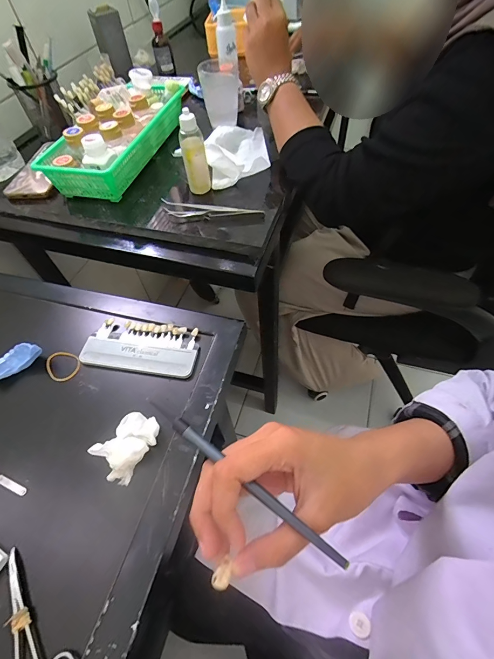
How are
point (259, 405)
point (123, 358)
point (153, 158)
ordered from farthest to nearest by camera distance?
point (259, 405) > point (153, 158) > point (123, 358)

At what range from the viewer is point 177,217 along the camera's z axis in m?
0.46

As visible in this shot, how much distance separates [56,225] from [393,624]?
62.2cm

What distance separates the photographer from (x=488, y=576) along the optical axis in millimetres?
182

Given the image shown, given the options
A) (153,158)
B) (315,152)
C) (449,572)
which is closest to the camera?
(449,572)

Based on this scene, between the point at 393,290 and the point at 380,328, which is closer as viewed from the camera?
the point at 393,290

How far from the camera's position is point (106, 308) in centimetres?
46.3

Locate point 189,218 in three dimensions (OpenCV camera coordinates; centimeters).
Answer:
(-8.1, -15.4, 45.2)

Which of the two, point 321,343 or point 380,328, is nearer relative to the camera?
point 380,328

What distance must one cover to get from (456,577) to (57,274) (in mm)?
890

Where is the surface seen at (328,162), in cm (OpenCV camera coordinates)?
(11.1, -22.9, 44.5)

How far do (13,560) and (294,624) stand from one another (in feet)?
0.94

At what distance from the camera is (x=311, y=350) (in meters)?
0.87

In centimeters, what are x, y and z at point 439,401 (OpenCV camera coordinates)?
(18.1, 6.8, 30.6)

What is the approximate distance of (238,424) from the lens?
3.587ft

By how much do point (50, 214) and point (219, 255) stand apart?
0.916 feet

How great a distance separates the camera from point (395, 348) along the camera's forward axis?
711mm

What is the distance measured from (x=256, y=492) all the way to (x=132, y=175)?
497mm

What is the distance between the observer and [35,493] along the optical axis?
0.57 metres

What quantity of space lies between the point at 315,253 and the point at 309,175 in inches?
10.25

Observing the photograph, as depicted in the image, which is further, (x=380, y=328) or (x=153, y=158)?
(x=380, y=328)

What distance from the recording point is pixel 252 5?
1.518 feet

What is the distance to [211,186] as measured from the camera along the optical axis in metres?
0.49
